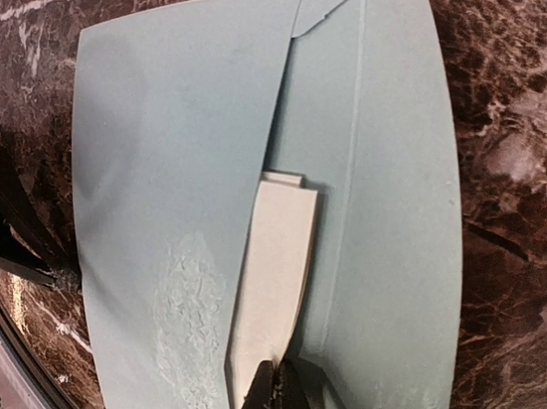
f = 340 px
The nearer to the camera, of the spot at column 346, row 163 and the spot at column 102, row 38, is the spot at column 346, row 163.
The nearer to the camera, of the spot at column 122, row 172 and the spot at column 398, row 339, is the spot at column 398, row 339.
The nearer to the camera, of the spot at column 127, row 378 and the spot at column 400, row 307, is the spot at column 400, row 307.
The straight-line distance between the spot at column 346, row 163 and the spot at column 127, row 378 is 135 mm.
